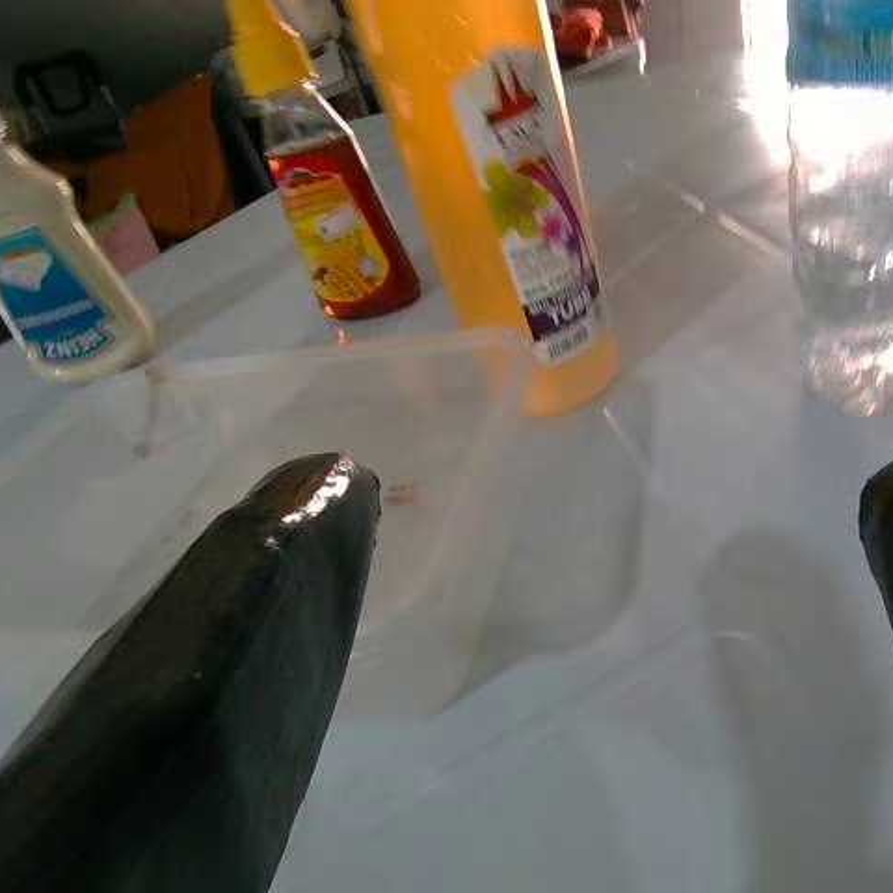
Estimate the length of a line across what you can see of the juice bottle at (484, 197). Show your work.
Actual size ≈ 5.1 cm
Opposite edges: (423, 217), (576, 169)
Size in the image = √((576 − 423)² + (217 − 169)²) = 160 px
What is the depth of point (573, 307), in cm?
25.2
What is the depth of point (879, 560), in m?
0.10
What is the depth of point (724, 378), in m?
0.25
